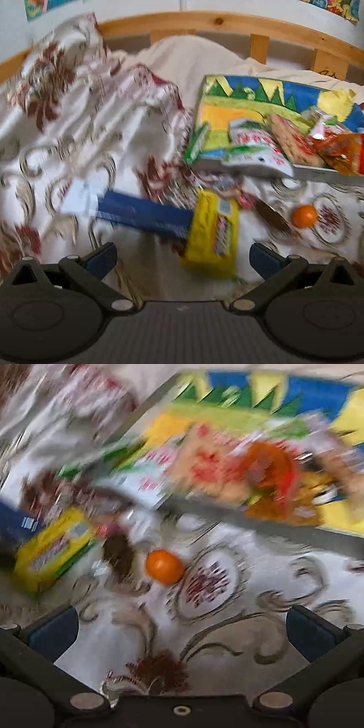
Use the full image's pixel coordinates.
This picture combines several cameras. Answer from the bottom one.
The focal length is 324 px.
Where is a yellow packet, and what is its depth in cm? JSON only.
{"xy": [53, 554], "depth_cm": 30.1}
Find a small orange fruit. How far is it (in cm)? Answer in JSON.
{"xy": [164, 566], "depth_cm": 26.9}
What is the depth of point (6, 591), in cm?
28.0
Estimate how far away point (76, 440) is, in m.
0.423
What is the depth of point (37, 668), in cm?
6.5
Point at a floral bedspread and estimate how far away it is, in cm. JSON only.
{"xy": [265, 613], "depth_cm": 20.8}
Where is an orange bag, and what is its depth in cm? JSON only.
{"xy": [269, 470], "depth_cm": 24.9}
